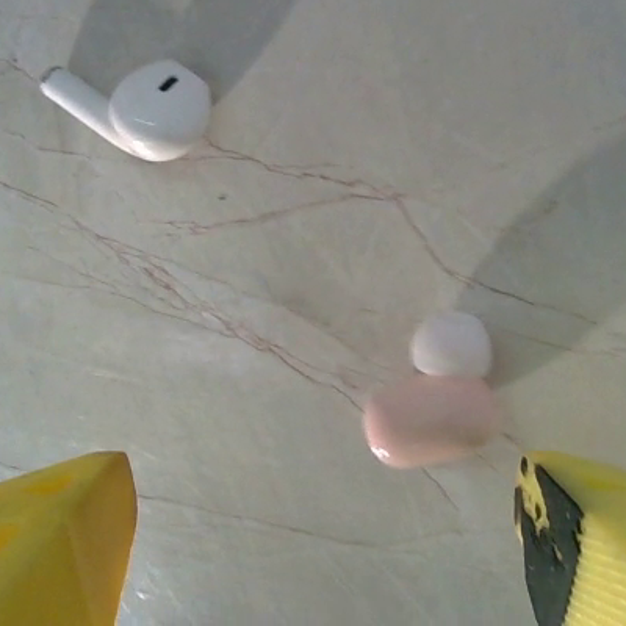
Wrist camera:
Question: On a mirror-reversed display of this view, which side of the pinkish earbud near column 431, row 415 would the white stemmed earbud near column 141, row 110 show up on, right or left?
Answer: right

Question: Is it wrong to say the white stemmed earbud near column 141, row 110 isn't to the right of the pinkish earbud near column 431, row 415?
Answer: no

